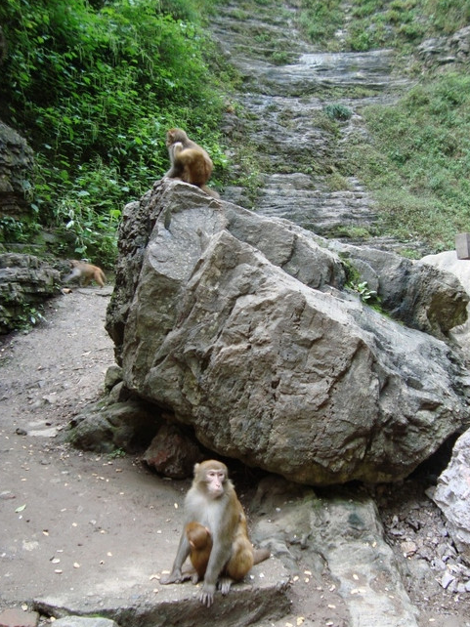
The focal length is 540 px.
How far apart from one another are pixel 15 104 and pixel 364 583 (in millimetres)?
12374

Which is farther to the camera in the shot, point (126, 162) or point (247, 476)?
point (126, 162)

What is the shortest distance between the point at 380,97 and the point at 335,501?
60.7 feet

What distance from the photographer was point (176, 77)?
15.7 m

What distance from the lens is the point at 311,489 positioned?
482cm

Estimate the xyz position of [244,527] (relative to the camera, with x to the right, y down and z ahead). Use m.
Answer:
(0.07, 1.55, 3.89)

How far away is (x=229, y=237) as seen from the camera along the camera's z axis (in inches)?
196

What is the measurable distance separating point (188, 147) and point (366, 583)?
5238mm

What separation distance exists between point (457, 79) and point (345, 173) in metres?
6.16

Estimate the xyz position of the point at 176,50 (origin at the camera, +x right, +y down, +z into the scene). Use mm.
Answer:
(-1689, -7578, 15669)

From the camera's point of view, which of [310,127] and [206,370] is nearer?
[206,370]

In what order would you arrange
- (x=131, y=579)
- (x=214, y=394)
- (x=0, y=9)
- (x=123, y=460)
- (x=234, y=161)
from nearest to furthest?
(x=131, y=579)
(x=214, y=394)
(x=123, y=460)
(x=0, y=9)
(x=234, y=161)

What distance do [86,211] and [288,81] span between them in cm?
1188

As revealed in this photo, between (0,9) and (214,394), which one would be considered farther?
(0,9)

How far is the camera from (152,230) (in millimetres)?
5550

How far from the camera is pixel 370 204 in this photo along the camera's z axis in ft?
48.3

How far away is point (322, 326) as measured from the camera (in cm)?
464

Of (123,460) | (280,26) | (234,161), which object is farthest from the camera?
(280,26)

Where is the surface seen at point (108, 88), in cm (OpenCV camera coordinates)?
(-314, -561, 1355)

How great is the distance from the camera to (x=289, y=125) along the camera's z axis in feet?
59.2

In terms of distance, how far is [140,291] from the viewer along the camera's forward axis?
525 centimetres

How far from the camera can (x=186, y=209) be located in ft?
18.3

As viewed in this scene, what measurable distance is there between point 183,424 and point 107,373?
5.26 feet
